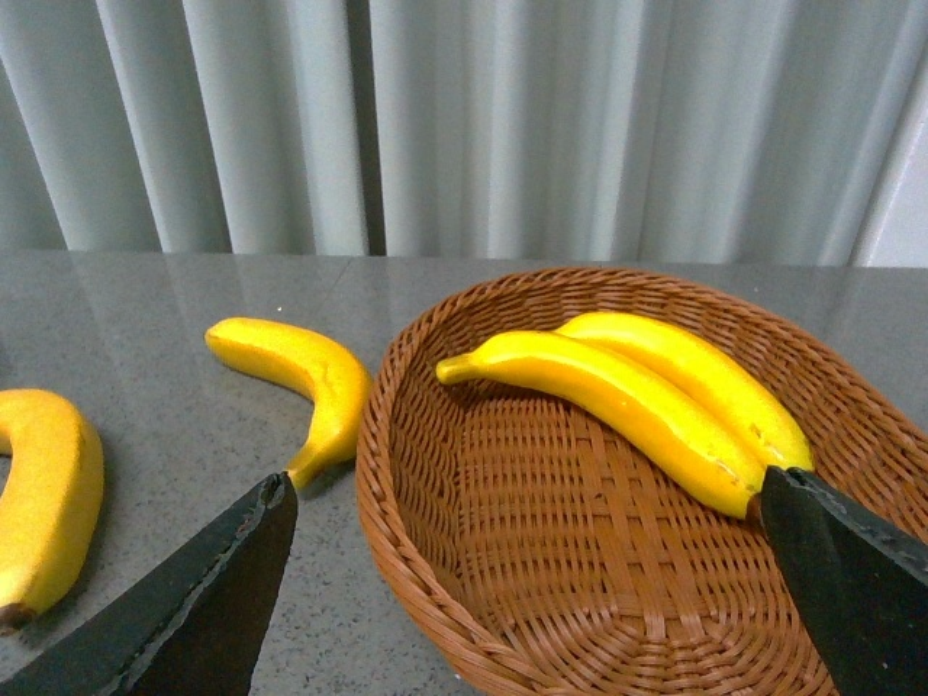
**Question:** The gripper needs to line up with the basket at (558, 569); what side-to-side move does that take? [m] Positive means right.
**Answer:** 0.035

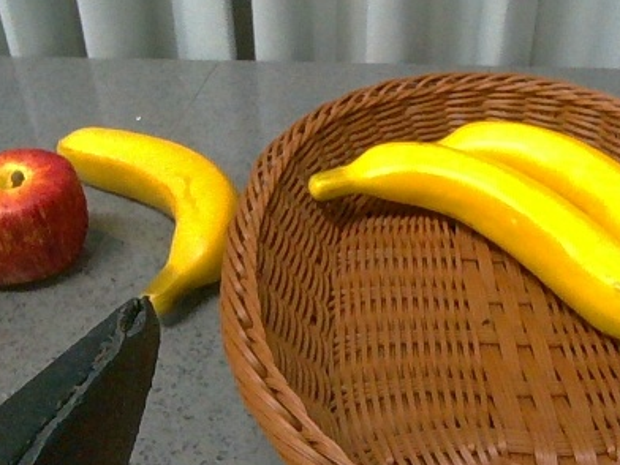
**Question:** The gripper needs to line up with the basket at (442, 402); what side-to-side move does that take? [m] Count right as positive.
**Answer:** 0.033

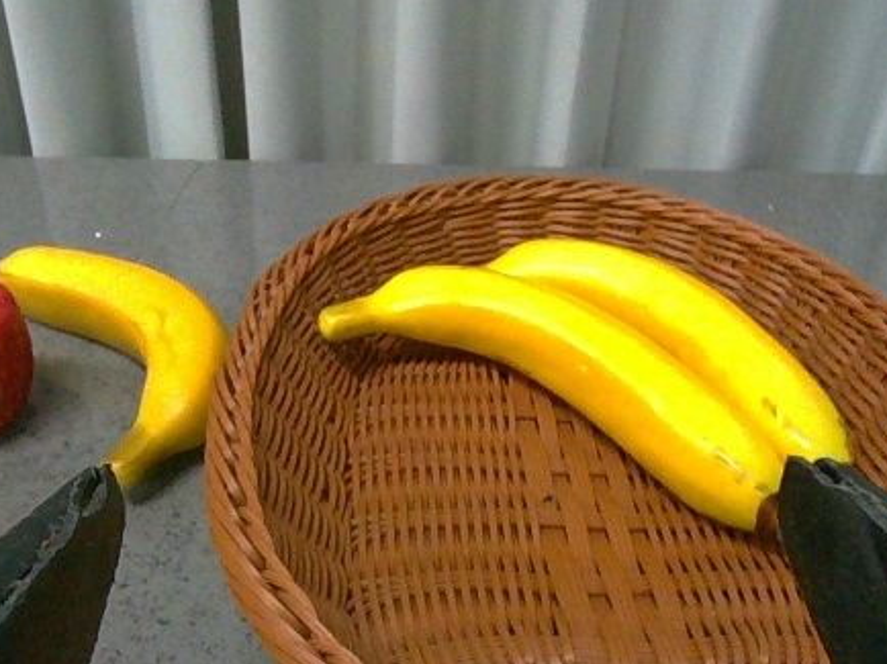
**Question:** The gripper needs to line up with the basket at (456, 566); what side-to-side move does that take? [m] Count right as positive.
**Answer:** 0.024

